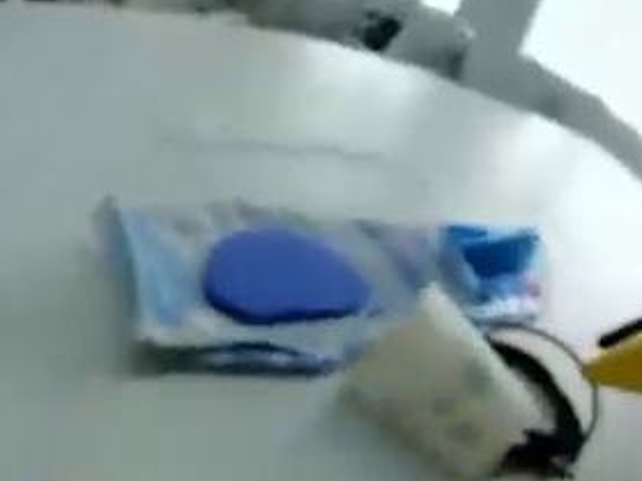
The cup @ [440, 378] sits 21.1 centimetres from the camera.
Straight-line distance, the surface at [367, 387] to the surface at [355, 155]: 34.1 centimetres.
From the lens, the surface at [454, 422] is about 20.9 centimetres away.
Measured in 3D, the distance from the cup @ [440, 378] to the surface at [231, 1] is 306.6 centimetres.
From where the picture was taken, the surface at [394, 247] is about 34.8 centimetres away.
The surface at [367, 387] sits 22.9 centimetres from the camera.
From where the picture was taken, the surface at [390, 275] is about 32.8 centimetres away.
